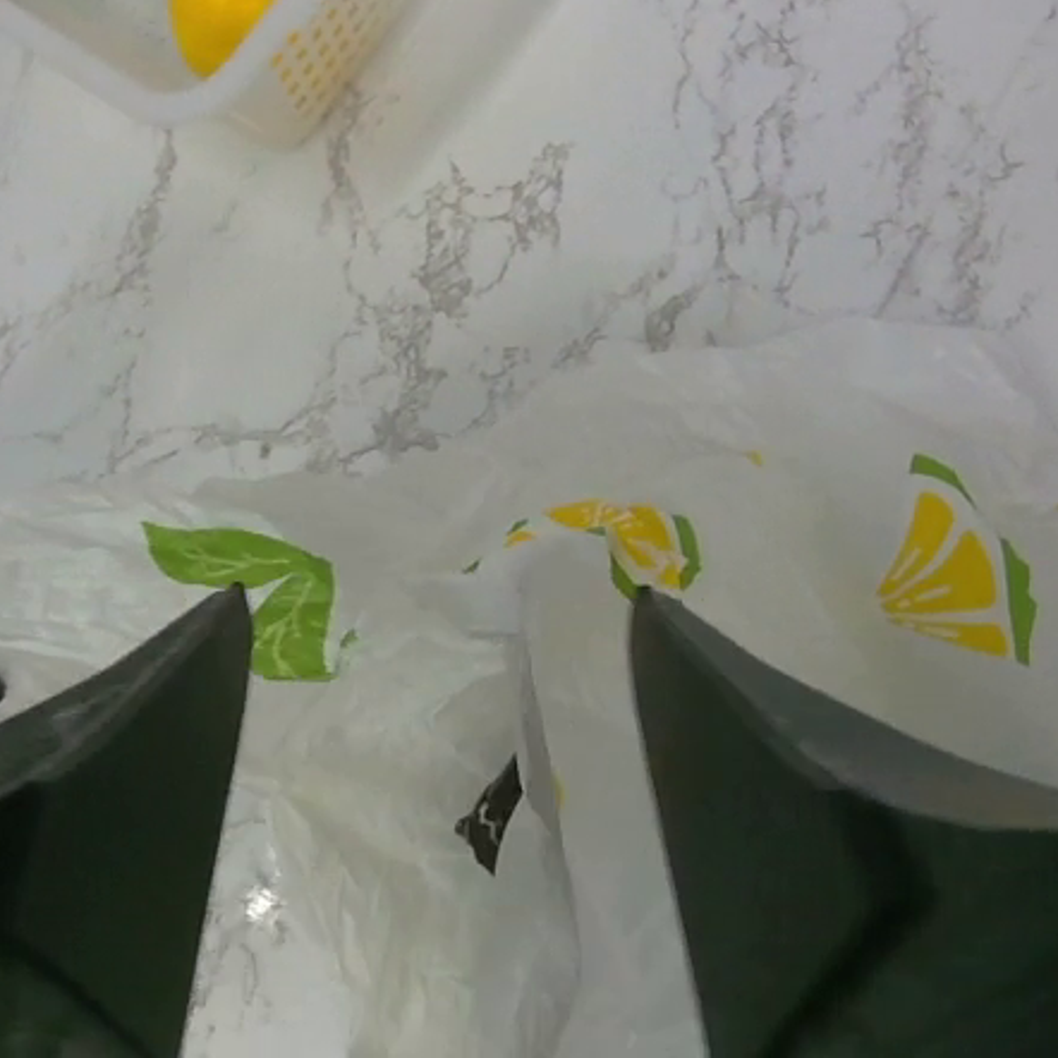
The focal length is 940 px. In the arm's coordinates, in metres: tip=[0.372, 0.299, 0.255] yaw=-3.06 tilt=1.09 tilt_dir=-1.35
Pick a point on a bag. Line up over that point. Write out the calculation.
Bag: pixel (850, 496)
Spot straight below the gripper: (597, 654)
Error right in the image ≈ 0.100 m
Error up in the image ≈ 0.057 m
Image right, in the arm's axes = (cos(yaw), sin(yaw)) = (cos(-3.06), sin(-3.06)) = (-0.997, -0.082)
Image up, in the arm's axes = (-sin(yaw), cos(yaw)) = (0.082, -0.997)
Move = error right * image right + error up * image up = 0.100 * (-0.997, -0.082) + 0.057 * (0.082, -0.997) = (-0.095, -0.065) m
New position = tip + move = (0.372, 0.299) + (-0.095, -0.065) = (0.277, 0.234) m
Distance to move = sqrt((-0.095)^2 + (-0.065)^2) = 0.115 m
Lined up already (within 0.02 m)? 0.115 >= 0.02, so no
